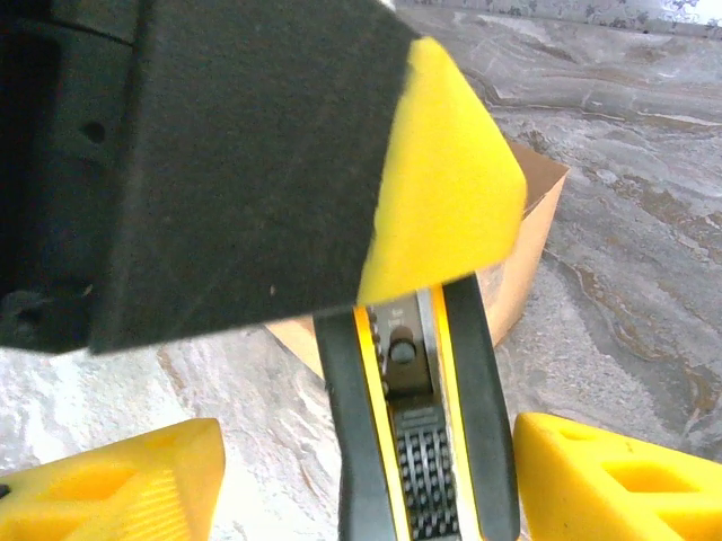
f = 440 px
A string stretched from the black-and-yellow utility knife at (408, 372) to the spot at pixel (639, 479) would measure 42 mm.
The z-distance from the camera to the black-and-yellow utility knife at (408, 372) is 90 mm.
The camera sees the spot at pixel (612, 114) at a depth of 408 mm.
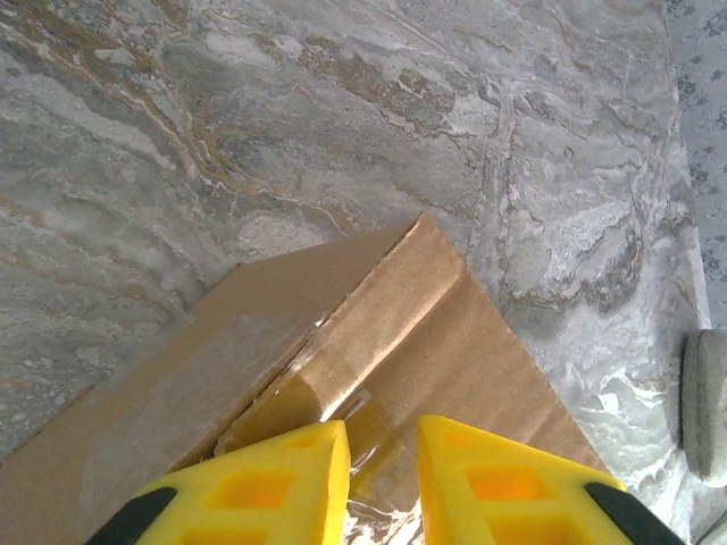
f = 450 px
A string stretched from the grey disc at (707, 403) to the spot at pixel (205, 405) would measure 541 mm.
The z-distance from the camera to the box at (341, 318) is 96 mm.
The camera sees the spot at pixel (404, 270) at a depth of 104 mm.
